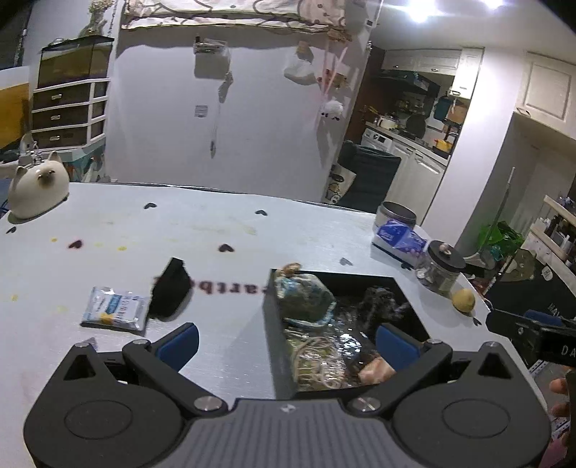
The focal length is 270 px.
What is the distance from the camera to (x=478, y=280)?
1.55 meters

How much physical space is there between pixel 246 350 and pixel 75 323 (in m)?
0.24

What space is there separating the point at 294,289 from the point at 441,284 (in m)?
0.37

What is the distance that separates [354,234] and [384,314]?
1.110 ft

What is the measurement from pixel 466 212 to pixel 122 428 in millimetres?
2017

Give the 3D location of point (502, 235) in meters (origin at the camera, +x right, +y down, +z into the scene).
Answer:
(1.470, -0.189, 1.394)

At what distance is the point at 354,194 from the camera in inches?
56.56

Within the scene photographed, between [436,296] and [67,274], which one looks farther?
[436,296]

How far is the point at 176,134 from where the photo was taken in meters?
1.06

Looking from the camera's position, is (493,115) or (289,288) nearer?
(289,288)

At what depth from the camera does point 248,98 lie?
101.5 cm

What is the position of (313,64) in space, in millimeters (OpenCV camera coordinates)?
(117, -869, 942)

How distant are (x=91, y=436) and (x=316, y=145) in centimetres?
132.3

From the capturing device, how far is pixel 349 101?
3.523 ft

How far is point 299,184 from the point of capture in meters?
1.31

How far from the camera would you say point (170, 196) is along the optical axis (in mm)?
587

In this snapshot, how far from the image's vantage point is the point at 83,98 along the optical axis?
67.3 centimetres

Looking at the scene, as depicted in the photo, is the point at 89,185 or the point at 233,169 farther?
the point at 233,169

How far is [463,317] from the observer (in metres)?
0.47

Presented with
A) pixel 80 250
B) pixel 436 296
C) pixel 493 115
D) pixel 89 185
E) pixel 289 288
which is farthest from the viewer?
pixel 493 115

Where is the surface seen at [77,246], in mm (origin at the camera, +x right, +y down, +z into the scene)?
(-379, -31, 379)

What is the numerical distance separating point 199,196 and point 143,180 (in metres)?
0.76

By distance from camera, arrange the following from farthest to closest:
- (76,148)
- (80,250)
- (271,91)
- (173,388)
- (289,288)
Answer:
(271,91), (76,148), (80,250), (289,288), (173,388)
